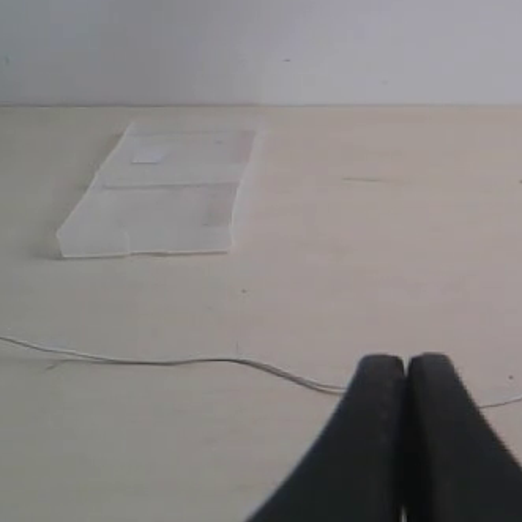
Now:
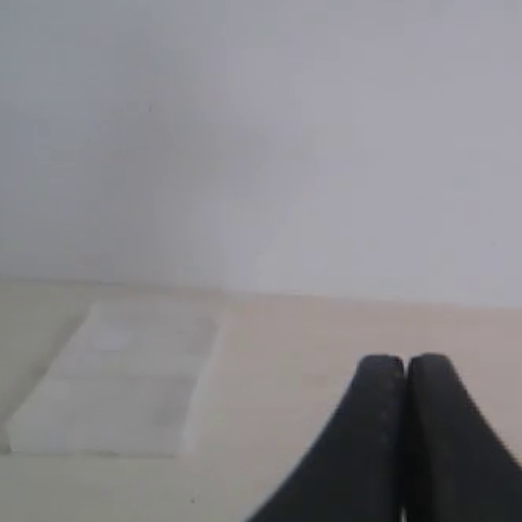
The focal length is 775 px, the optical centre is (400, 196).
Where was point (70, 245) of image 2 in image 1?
[97, 63]
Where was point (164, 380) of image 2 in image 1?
[206, 187]
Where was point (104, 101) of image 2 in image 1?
out of view
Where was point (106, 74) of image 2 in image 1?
out of view
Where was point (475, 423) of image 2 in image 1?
on the gripper
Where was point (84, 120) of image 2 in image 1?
out of view
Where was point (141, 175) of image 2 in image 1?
out of view
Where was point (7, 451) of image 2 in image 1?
[60, 257]
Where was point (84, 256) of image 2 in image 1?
[113, 73]
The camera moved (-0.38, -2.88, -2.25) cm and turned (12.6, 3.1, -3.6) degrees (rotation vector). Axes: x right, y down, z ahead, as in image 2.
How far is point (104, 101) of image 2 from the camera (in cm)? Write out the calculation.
Same point in image 1: out of view, so can't triangulate
Depth by eye: about 68.0 cm
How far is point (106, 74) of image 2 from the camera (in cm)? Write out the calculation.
Same point in image 1: out of view, so can't triangulate
Depth by eye: about 67.1 cm
